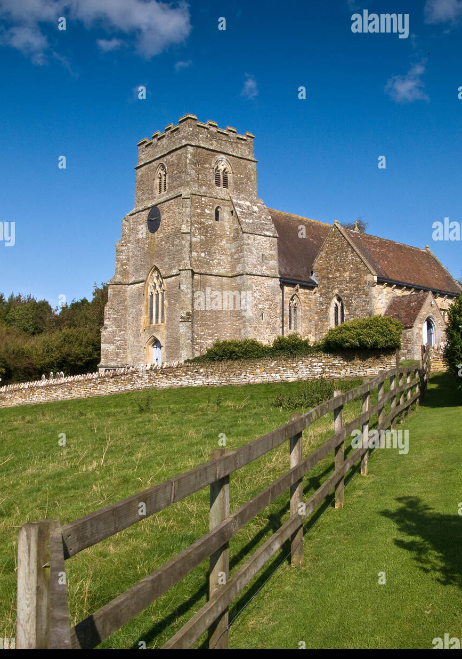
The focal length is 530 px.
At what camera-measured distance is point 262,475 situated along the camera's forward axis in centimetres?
763

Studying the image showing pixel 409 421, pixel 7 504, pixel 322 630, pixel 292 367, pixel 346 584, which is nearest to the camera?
pixel 322 630

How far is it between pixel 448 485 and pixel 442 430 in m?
4.23

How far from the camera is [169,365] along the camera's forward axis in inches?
1041

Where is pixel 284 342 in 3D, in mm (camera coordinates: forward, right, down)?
(26501, 2679, 647)

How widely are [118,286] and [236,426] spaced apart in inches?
1013

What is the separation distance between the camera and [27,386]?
93.4 ft

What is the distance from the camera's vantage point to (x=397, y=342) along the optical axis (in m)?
23.5

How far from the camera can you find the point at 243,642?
3920 mm

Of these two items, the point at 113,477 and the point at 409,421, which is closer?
the point at 113,477

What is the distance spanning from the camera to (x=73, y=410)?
2178 centimetres

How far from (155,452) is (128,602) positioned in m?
7.90

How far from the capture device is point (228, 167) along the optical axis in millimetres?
35030

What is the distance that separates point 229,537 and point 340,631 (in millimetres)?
1058

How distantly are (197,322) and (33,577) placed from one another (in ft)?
97.7

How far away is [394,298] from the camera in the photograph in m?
30.1

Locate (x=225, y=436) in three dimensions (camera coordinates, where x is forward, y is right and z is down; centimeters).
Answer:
(1143, -12, 230)

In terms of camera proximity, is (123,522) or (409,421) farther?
(409,421)

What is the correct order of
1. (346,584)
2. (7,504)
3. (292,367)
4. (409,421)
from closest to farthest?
(346,584), (7,504), (409,421), (292,367)

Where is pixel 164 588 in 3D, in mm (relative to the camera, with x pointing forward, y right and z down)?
(3006, -374, 1466)

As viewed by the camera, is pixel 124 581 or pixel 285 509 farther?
pixel 285 509

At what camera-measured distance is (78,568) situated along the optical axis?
5.62 m

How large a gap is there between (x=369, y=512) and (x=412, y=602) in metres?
2.20
